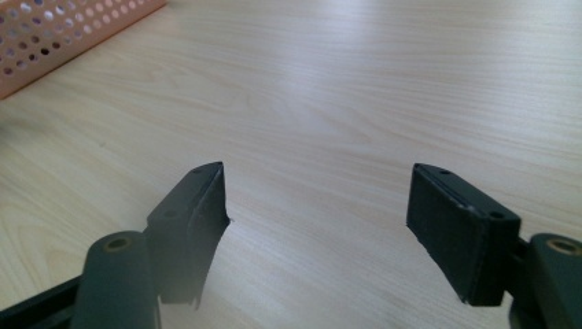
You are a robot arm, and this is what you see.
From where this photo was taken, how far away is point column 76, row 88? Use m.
about 0.337 meters
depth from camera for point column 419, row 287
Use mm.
about 140 millimeters
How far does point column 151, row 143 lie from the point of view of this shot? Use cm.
about 24.7 centimeters
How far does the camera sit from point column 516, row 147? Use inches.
about 7.2 inches
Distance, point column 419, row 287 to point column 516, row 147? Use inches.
about 4.4 inches
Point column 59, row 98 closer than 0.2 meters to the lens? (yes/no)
no
